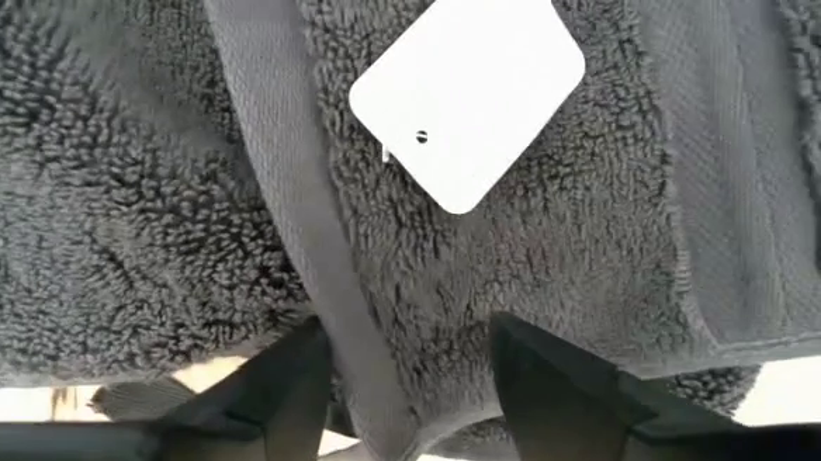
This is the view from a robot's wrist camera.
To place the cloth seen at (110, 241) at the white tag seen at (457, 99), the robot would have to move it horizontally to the right in the image.
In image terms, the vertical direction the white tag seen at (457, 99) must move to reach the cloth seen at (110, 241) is down.
